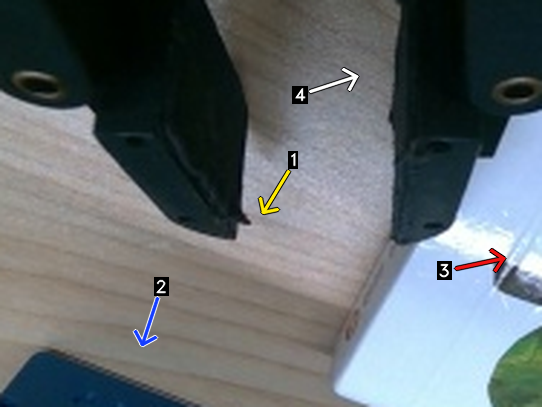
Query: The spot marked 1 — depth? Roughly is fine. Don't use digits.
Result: twelve centimetres
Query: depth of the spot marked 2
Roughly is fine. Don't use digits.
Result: fourteen centimetres
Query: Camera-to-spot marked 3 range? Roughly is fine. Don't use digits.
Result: ten centimetres
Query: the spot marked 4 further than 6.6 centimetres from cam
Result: yes
